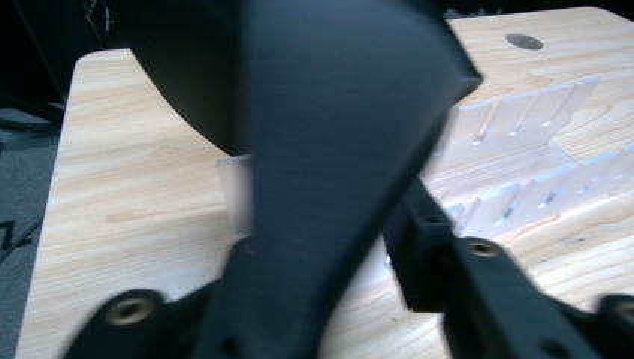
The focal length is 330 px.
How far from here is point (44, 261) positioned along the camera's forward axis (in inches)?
7.72

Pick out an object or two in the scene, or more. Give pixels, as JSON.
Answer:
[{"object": "clear plastic slotted rack", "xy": [516, 118]}]

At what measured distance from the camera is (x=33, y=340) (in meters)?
0.166

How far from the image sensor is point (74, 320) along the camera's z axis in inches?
7.04

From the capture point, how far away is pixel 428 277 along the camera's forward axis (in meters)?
0.081

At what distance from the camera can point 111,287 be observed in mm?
201

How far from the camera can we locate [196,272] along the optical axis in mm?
237
